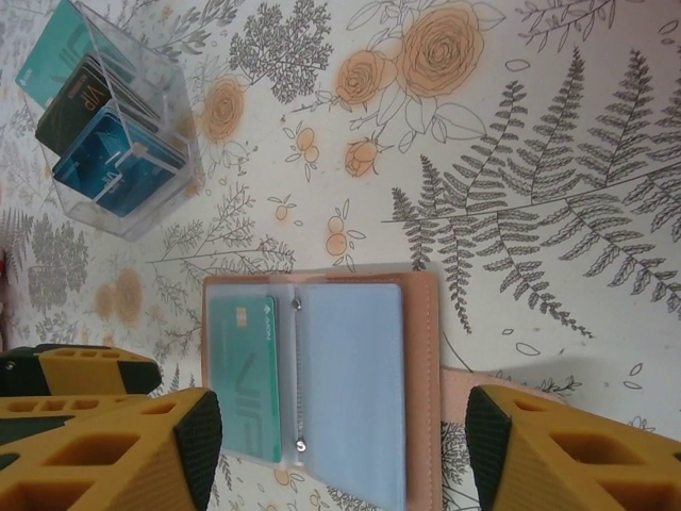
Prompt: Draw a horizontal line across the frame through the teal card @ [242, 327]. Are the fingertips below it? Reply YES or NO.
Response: YES

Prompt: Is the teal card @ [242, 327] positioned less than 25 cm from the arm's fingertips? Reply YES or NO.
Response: YES

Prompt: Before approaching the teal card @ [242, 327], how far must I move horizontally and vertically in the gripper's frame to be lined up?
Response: left 5.7 cm, down 6.9 cm

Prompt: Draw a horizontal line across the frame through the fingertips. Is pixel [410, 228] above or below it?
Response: above

